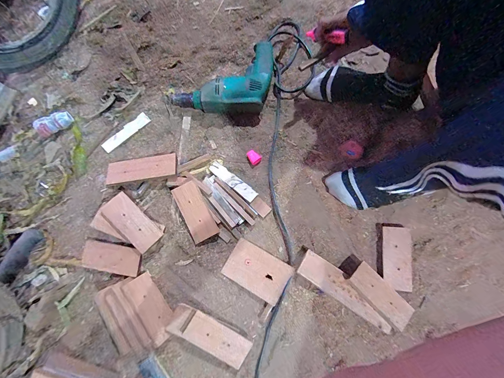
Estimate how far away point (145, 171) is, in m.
0.539
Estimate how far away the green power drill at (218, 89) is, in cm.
58.8
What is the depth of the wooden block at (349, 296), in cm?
49.3
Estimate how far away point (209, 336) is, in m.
0.457
